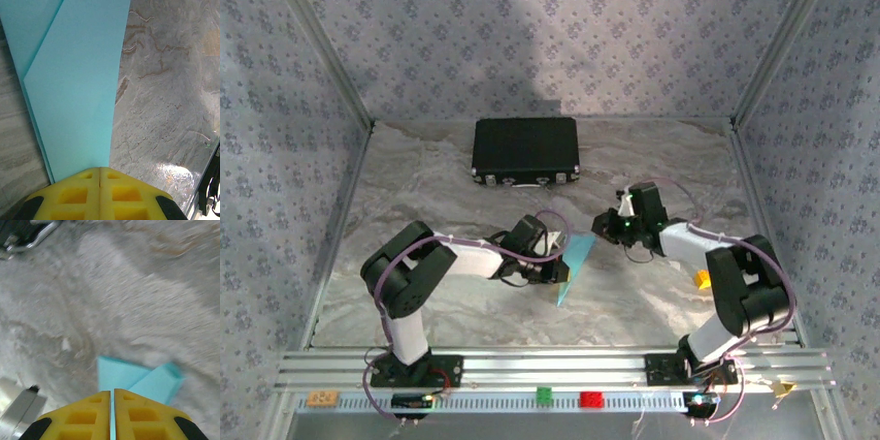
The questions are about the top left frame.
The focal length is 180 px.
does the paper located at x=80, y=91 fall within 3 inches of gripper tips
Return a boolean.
True
